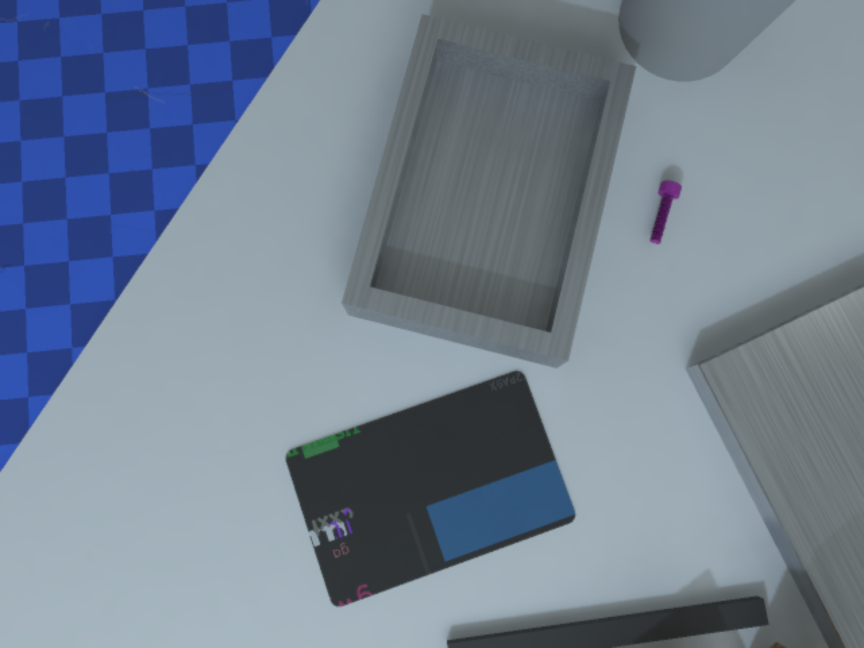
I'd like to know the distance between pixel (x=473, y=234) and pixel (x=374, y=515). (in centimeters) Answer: Around 10.0 centimeters.
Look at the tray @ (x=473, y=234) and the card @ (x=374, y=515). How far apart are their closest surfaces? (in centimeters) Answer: Around 0.4 centimeters.
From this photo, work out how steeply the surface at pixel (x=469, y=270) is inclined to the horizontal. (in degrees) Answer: Around 0 degrees.
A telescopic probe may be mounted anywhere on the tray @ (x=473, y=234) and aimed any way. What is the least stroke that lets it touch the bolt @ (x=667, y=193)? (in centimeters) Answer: Around 2.0 centimeters.
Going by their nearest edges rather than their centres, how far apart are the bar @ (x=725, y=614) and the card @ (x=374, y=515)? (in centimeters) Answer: Around 2.1 centimeters.
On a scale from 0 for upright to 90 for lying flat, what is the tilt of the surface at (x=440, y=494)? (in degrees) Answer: Around 90 degrees.
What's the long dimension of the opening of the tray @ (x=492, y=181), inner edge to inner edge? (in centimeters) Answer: Around 8.8 centimeters.
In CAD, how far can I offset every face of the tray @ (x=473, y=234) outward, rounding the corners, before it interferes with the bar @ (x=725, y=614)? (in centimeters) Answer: Around 8.3 centimeters.
